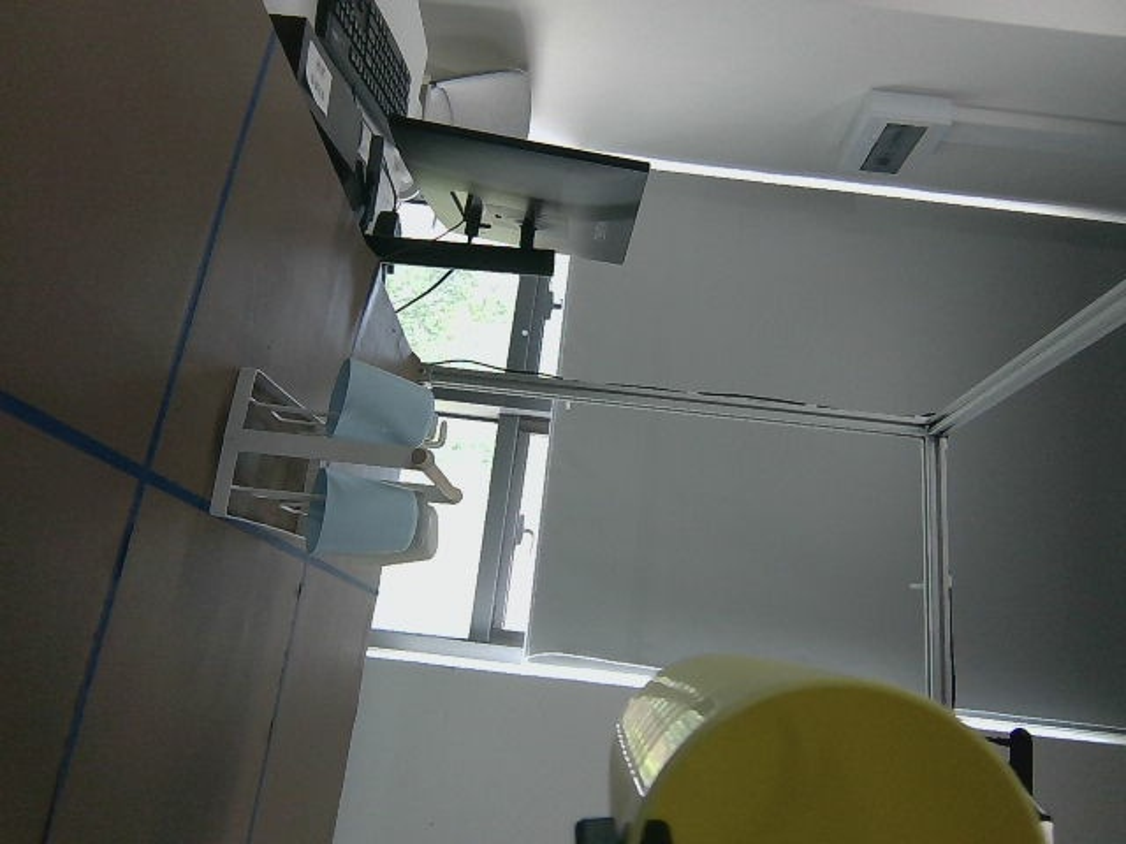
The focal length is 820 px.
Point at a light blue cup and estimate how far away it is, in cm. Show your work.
Pixel: (358, 514)
Edge pixels: (309, 507), (415, 527)
Span in the image = √((415 - 309)² + (527 - 507)²) = 108 px
Physical span ≈ 9.5 cm
Depth = focal length × physical span / span in the image = 820 × 9.5 / 108 = 72.1 cm
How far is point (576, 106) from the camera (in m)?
2.651
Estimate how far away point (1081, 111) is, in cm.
241.9
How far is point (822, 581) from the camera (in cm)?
252.3
